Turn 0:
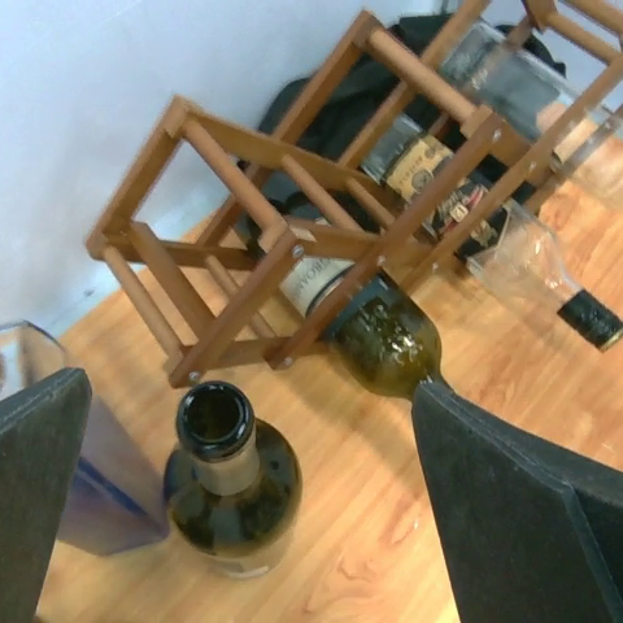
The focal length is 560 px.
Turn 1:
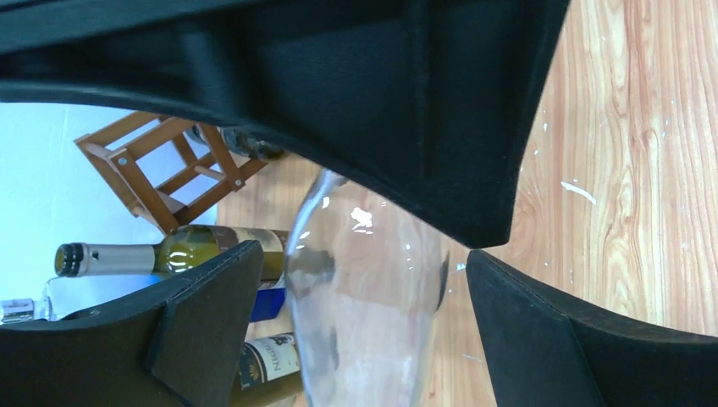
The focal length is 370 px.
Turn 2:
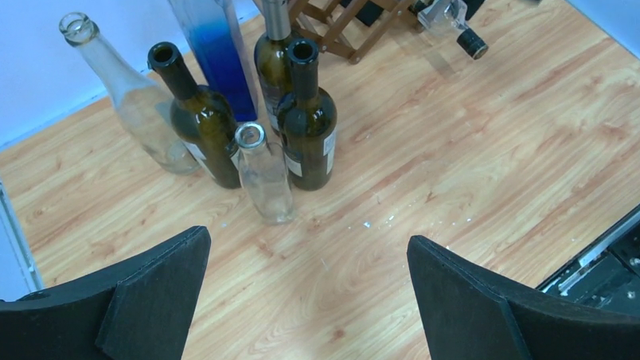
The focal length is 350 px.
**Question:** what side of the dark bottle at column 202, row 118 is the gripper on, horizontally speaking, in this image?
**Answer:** right

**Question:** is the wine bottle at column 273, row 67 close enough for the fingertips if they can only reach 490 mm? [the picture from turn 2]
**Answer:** yes

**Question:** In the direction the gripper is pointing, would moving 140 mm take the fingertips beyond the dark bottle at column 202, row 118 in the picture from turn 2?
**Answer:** no

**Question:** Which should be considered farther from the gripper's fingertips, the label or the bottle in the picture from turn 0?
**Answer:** the label

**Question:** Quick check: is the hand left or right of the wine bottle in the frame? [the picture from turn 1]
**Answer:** right

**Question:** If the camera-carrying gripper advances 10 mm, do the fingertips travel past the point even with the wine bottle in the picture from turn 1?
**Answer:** no

